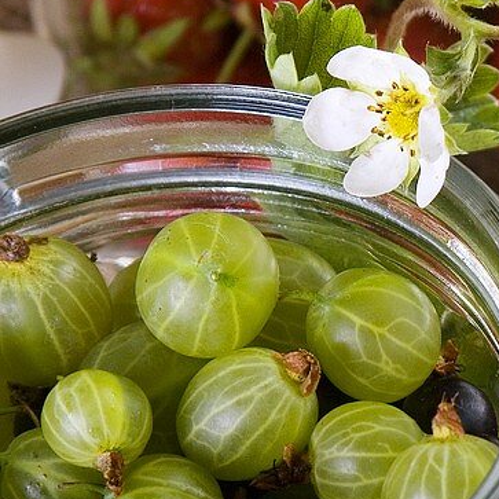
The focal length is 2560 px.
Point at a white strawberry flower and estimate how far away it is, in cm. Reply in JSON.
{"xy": [381, 124], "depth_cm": 30.5}
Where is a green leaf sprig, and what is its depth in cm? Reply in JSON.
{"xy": [480, 7], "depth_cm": 31.1}
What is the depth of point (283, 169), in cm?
33.0
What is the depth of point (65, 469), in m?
0.297
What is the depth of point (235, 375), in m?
0.295
